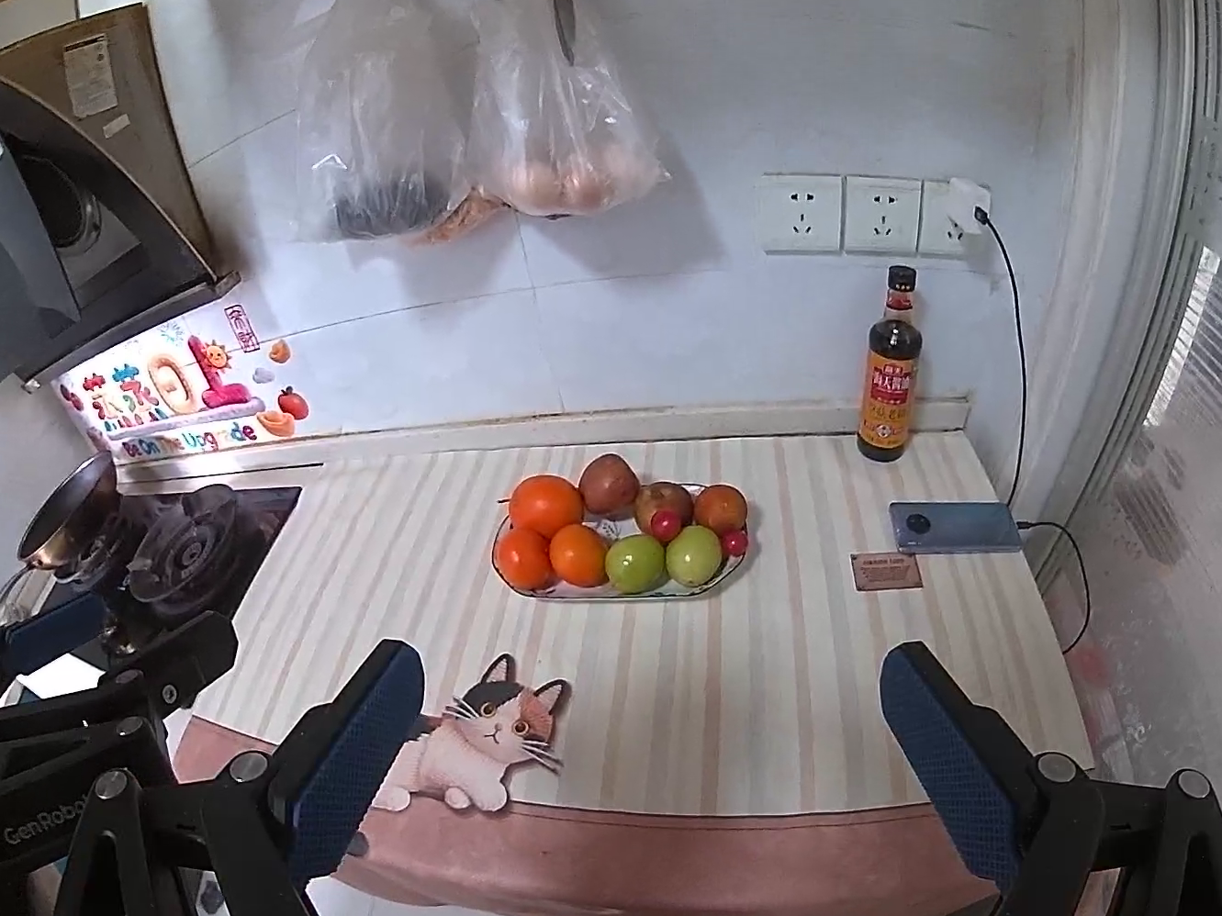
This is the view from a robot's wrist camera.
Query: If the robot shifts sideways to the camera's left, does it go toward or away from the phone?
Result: away from
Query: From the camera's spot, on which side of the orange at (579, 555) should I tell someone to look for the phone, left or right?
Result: right
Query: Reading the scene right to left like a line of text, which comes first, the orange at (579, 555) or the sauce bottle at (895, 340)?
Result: the sauce bottle
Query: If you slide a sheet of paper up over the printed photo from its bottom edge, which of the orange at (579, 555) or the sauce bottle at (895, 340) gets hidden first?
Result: the orange
